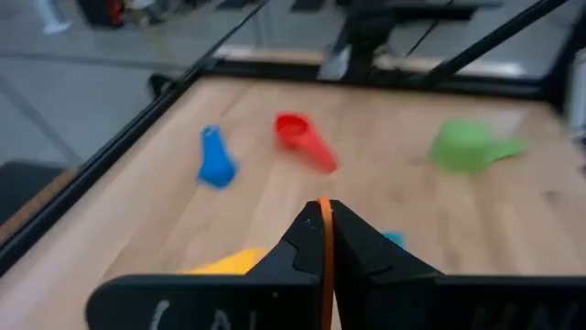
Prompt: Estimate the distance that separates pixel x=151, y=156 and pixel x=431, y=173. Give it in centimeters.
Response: 43.6 cm

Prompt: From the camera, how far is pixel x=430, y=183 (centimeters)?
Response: 41.9 cm

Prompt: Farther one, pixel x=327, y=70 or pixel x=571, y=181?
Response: Pixel x=327, y=70

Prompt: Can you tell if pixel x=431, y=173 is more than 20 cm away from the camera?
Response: Yes

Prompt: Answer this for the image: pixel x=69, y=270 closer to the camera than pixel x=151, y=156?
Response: Yes

